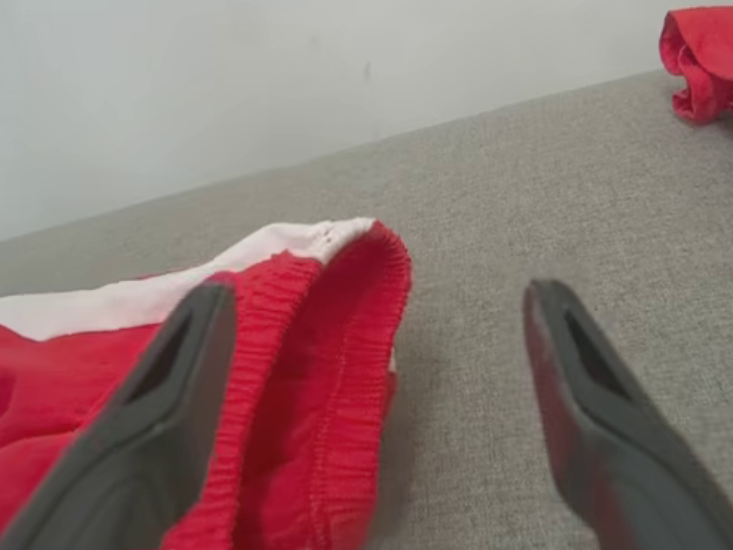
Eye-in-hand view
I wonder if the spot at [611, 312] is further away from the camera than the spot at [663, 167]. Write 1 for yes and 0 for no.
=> 0
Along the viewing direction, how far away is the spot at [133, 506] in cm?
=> 8 cm.
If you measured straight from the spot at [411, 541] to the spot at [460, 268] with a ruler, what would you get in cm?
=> 11 cm.
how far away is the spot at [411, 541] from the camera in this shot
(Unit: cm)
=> 19 cm.
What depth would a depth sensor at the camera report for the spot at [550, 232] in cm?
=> 28 cm.
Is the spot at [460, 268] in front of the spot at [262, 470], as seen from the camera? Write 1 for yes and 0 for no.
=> 0
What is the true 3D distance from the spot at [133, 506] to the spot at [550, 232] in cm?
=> 22 cm.
